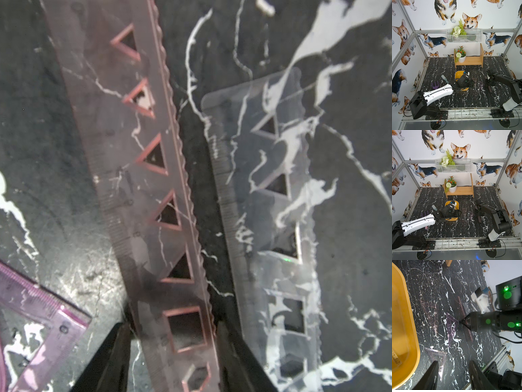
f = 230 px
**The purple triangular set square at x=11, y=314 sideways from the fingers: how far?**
Seen from the wrist camera, the purple triangular set square at x=11, y=314 is offset from the fingertips by 7.2 centimetres to the left.

